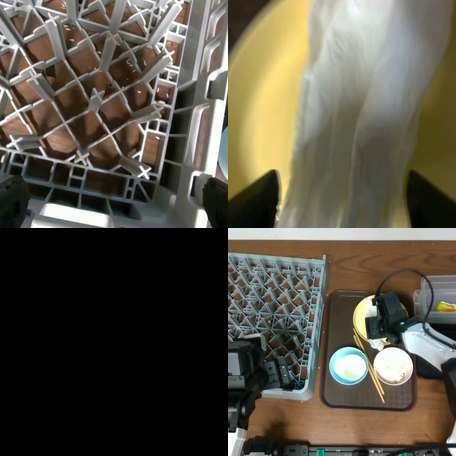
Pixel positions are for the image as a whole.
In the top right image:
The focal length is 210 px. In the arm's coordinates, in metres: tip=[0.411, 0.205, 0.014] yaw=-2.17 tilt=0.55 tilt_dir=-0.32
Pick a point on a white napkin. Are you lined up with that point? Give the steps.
White napkin: pixel (360, 107)
Where the gripper would land: (343, 182)
Error right in the image ≈ 0.009 m
Error up in the image ≈ 0.039 m
Image right, in the arm's axes = (cos(yaw), sin(yaw)) = (cos(-2.17), sin(-2.17)) = (-0.564, -0.826)
Image up, in the arm's axes = (-sin(yaw), cos(yaw)) = (0.826, -0.564)
Move = error right × image right + error up × image up = 0.009 × (-0.564, -0.826) + 0.039 × (0.826, -0.564) = (0.027, -0.029) m
New position = tip + move = (0.411, 0.205) + (0.027, -0.029) = (0.438, 0.176) m
Distance to move = √(0.027² + (-0.029)²) = 0.040 m
Lined up (within 0.02 m)? 0.040 ≥ 0.02, so no
